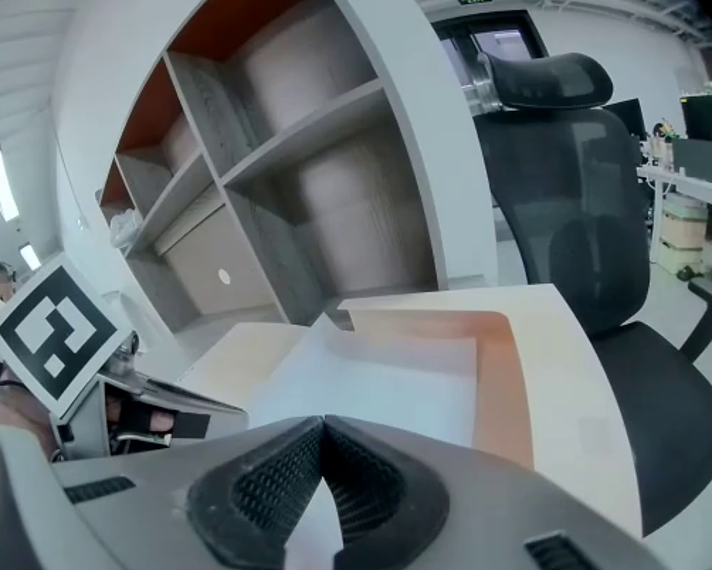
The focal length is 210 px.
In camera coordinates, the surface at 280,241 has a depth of 14 in.
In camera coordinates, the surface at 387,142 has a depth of 12 in.
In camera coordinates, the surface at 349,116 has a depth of 9 in.
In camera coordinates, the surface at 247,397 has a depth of 9 in.
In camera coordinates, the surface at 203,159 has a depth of 11 in.
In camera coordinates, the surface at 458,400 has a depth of 7 in.
